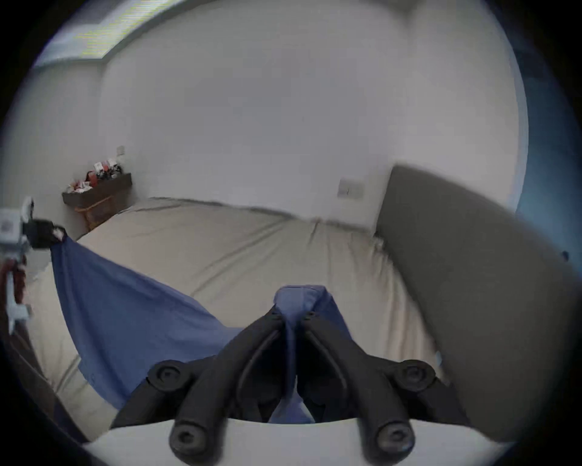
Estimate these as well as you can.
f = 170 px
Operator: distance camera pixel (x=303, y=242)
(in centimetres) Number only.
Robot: 92.5
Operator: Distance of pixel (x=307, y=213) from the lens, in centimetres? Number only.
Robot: 121.0
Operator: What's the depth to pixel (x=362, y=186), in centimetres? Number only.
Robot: 107.8
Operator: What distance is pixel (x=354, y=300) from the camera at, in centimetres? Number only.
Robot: 59.4
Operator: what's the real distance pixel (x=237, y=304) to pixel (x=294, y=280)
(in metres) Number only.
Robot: 0.239
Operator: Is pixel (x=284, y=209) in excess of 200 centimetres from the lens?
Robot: no
